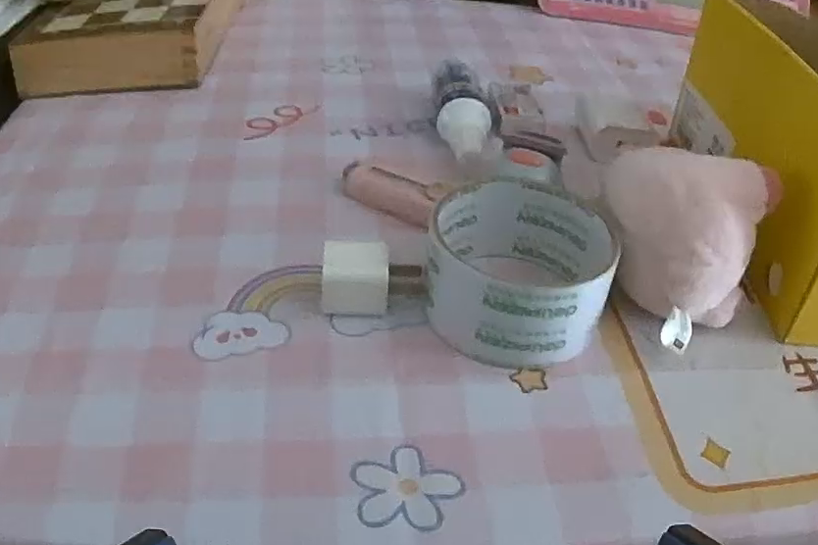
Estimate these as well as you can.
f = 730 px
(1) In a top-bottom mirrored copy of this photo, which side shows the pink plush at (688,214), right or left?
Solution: right
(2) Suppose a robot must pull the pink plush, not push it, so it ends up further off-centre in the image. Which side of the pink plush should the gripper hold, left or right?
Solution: right
